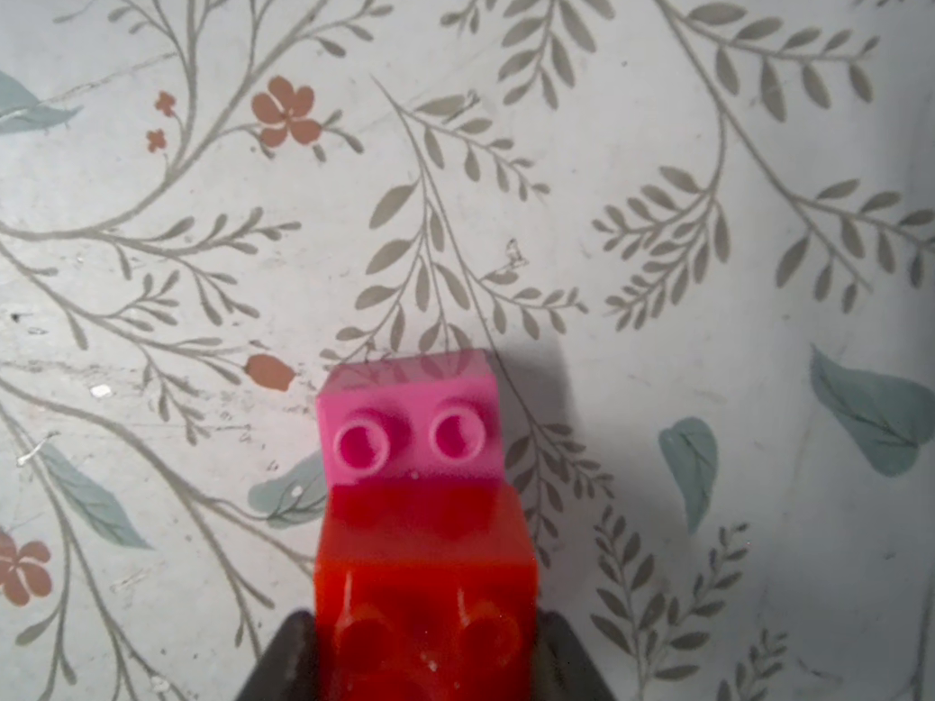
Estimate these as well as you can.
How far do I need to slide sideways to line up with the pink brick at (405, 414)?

Left: 0.5 cm

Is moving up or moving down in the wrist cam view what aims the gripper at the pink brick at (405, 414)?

Up

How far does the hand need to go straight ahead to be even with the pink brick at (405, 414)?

2.3 cm

